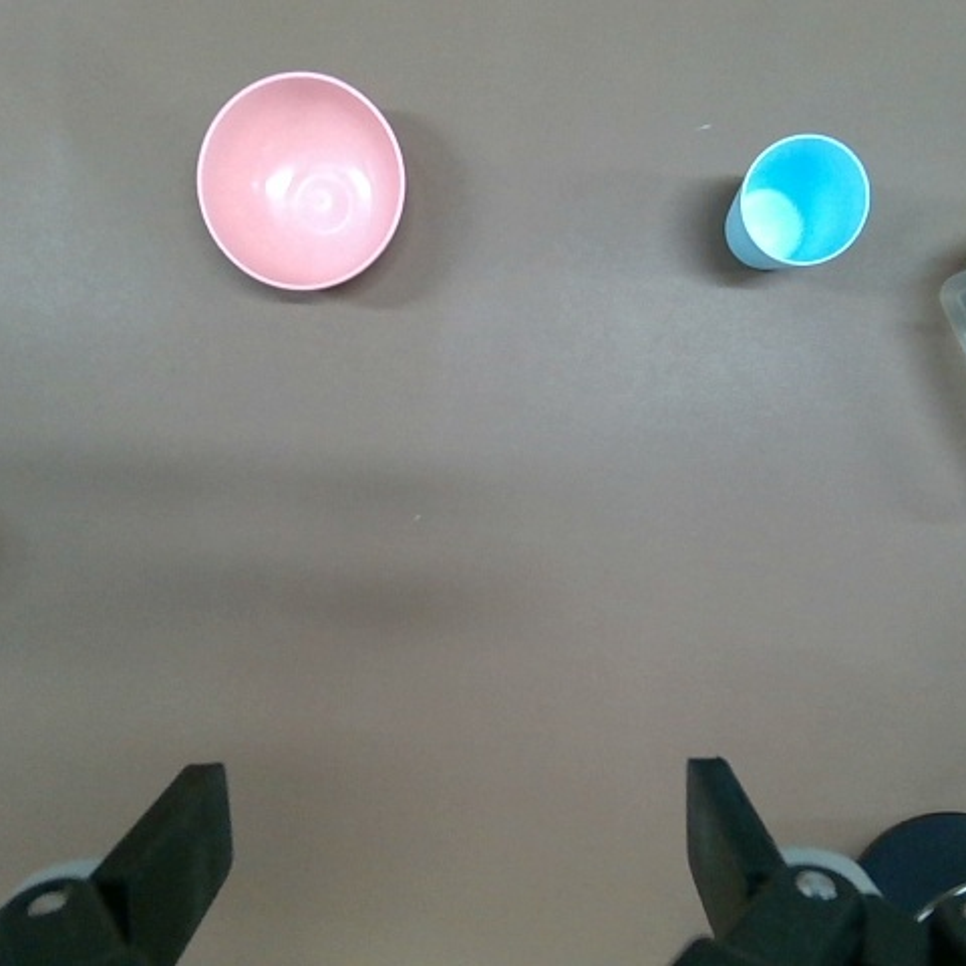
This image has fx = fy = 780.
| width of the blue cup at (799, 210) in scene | 8.2cm |
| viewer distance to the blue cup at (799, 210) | 52.4cm |
